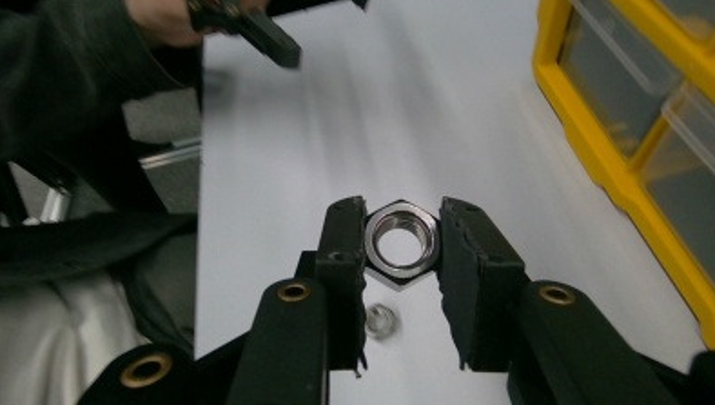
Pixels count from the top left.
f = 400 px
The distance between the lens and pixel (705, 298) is 22 centimetres.
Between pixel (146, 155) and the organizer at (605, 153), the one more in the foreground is the organizer at (605, 153).
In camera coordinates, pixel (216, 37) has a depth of 48 centimetres.
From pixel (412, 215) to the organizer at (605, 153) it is 25 centimetres.
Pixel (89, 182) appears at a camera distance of 50 centimetres.
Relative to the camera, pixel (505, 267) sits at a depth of 7 centimetres.
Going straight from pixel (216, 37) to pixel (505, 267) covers 50 centimetres.
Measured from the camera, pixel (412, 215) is 10 centimetres away.
